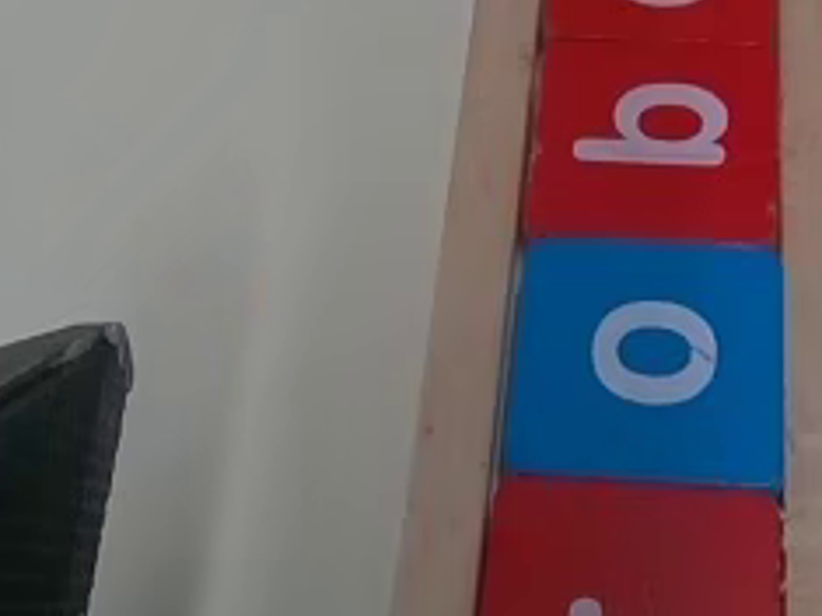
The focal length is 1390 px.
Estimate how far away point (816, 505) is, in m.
0.152
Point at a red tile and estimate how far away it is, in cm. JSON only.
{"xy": [634, 603], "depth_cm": 14.3}
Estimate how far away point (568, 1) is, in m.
0.188
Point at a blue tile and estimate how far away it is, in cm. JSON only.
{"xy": [648, 344], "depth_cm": 15.9}
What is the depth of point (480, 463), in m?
0.158
